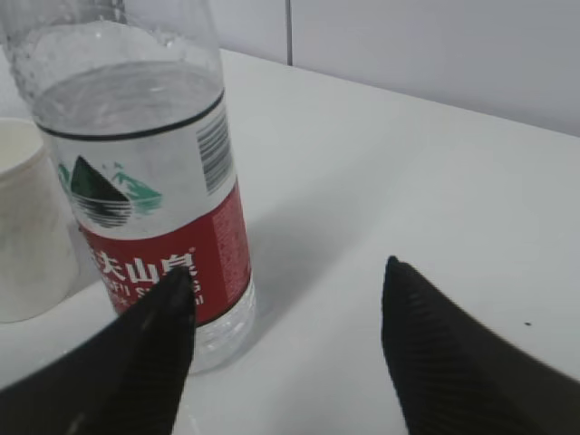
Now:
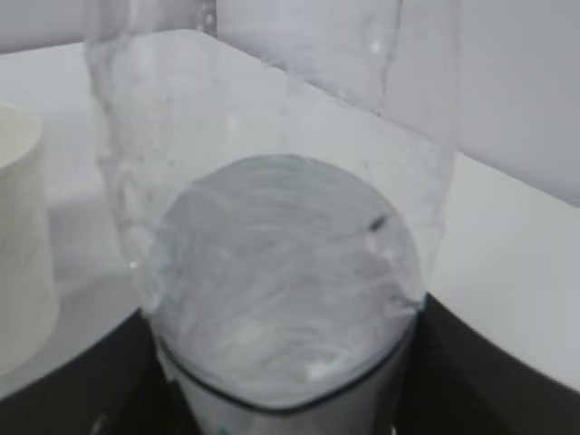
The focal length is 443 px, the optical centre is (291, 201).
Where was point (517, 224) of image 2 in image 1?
[409, 121]
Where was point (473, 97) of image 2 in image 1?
[364, 33]
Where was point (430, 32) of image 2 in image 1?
out of view
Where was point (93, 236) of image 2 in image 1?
hidden
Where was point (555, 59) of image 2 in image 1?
out of view
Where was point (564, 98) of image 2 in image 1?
[427, 19]
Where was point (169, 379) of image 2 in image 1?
on the gripper
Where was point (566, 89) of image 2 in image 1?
[428, 12]
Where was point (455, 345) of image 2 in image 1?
on the gripper
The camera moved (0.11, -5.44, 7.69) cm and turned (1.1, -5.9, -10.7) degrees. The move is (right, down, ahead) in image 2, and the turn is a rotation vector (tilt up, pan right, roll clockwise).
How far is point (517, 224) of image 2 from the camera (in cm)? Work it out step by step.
In image 1: (409, 121)
Lens distortion: small
Without the rotation = (409, 121) rotated by (-1.1, 5.9, 10.7) degrees = (471, 155)
Shift in y = 155 − 224 = -69 px
Pixels from centre = 155 − 201 = -46 px
Depth = (focal length × move down − pixels from centre × move ahead) ÷ shift = (443 × (-5.44) − (-46) × 7.69) ÷ (-69) = (-2409.92 − (-353.74)) ÷ (-69) = -2056.18 ÷ (-69) = 29.8 cm
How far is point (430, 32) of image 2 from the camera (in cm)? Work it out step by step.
In image 1: out of view, so can't triangulate
Estimated depth ≈ 39.0 cm
